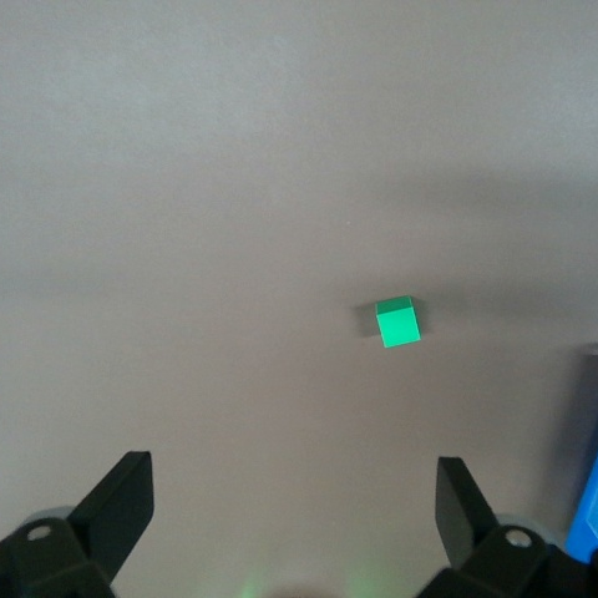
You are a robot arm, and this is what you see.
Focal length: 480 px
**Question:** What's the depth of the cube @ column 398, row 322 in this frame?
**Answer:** Its depth is about 44.8 cm.

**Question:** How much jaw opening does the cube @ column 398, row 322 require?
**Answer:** It's about 3.7 cm across.

